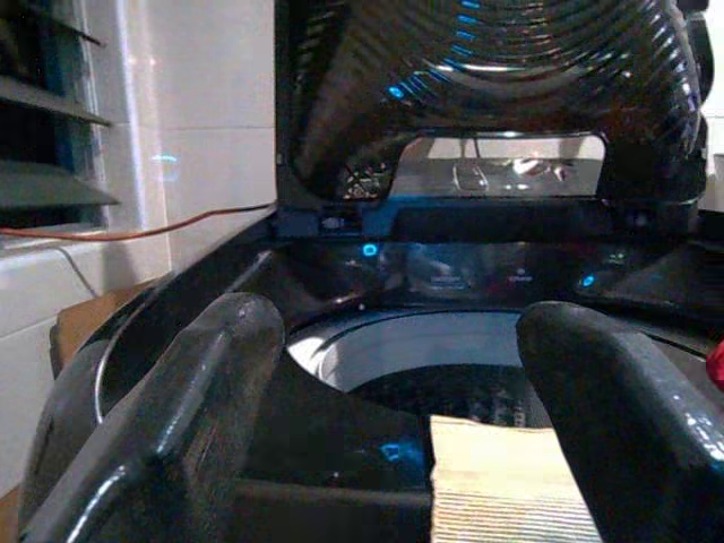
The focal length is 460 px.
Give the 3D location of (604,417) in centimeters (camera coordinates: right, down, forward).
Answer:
(3.9, 2.3, 7.3)

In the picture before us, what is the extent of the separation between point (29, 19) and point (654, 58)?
1140 mm

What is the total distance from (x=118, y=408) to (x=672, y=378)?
0.079 m

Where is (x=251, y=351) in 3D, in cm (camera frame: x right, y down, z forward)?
(-2.1, 1.4, 8.4)

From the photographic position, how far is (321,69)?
1.705 feet

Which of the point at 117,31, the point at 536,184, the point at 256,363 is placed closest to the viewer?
the point at 256,363

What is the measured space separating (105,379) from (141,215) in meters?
0.924

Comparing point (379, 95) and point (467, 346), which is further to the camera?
point (467, 346)

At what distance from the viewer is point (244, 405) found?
0.080 meters

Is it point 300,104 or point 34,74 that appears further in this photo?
point 34,74

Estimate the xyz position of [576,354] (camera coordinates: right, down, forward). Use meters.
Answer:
(0.038, 0.014, 0.082)

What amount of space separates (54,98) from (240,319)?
1126 millimetres

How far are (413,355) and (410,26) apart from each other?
0.439m

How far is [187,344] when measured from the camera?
0.074 meters

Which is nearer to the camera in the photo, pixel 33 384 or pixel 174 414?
pixel 174 414

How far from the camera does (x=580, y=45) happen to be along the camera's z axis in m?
0.478

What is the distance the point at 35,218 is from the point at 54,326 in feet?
1.177

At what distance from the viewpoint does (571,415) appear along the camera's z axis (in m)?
0.084

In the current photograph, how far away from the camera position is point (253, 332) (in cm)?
8.6

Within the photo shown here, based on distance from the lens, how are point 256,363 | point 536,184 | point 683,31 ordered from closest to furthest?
1. point 256,363
2. point 683,31
3. point 536,184

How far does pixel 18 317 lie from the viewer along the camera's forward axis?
1.976 ft

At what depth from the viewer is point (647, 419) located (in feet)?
0.208

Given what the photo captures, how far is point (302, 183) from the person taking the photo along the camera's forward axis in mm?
573
